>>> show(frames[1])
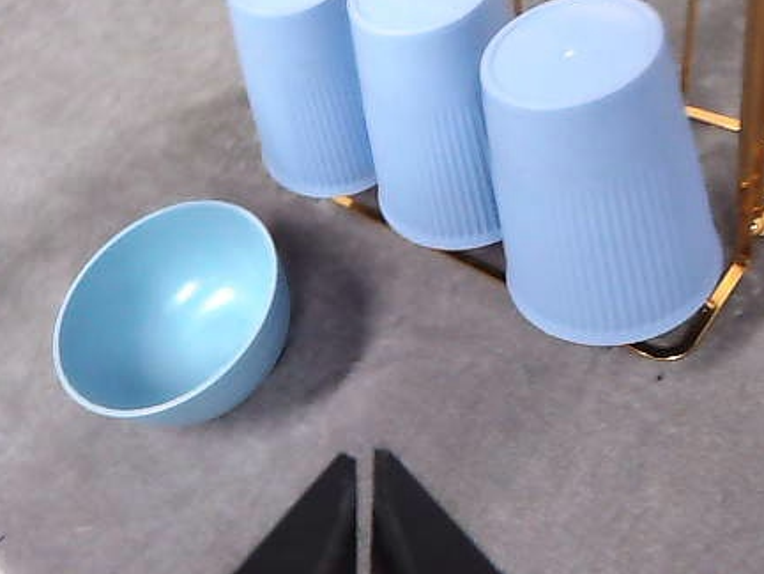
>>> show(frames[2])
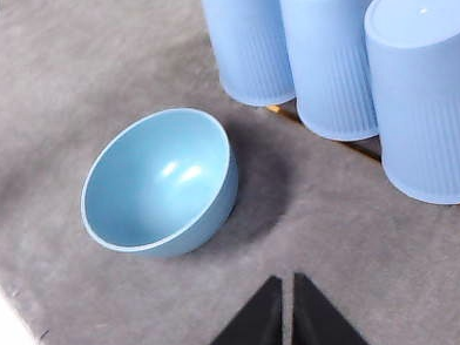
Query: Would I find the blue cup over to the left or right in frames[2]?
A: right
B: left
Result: A: right
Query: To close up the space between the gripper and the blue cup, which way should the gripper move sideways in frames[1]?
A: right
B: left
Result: A: right
